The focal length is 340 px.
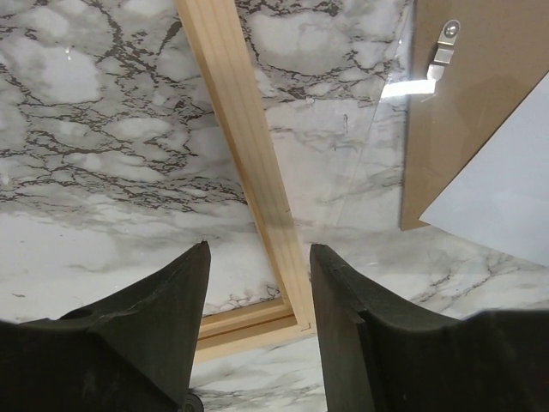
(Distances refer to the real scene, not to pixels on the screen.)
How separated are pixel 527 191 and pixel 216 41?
0.635ft

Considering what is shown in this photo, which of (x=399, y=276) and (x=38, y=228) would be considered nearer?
(x=38, y=228)

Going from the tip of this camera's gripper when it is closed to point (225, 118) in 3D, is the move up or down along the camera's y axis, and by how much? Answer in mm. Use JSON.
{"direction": "up", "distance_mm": 54}

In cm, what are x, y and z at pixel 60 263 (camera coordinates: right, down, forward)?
(-11.9, 2.9, 18.3)

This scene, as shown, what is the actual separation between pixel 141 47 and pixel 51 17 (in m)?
0.030

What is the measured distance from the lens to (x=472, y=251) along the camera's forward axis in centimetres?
22.6

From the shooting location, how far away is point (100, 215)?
0.552ft

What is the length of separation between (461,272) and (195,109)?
210 millimetres

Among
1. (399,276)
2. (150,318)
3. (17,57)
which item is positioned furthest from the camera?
(399,276)

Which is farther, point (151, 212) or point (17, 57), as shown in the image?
point (151, 212)

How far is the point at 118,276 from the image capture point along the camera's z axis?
196 mm

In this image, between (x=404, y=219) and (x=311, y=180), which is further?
(x=404, y=219)

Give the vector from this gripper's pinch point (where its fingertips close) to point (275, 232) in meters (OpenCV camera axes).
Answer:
(0.006, -0.008, 0.016)

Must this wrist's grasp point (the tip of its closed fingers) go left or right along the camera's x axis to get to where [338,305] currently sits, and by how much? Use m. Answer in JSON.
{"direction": "right", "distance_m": 0.022}

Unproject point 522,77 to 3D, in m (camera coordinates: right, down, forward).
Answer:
(0.112, -0.060, 0.151)

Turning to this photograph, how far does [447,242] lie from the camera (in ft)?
0.708

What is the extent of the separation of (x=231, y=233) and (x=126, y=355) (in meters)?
0.125

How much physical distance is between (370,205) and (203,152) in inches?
3.74

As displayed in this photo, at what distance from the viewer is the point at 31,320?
207 millimetres

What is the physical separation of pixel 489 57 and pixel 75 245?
219 mm

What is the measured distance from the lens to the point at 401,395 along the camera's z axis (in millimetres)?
55

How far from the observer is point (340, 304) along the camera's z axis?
84mm

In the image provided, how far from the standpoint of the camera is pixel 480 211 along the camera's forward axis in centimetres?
20.1

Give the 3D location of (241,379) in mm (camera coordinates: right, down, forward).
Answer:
(-31, 147, 291)

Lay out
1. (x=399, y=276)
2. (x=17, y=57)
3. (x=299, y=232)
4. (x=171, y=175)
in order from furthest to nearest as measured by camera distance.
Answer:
1. (x=399, y=276)
2. (x=299, y=232)
3. (x=171, y=175)
4. (x=17, y=57)

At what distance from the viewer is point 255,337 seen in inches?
8.62

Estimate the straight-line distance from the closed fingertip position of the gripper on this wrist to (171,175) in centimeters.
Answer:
5.7
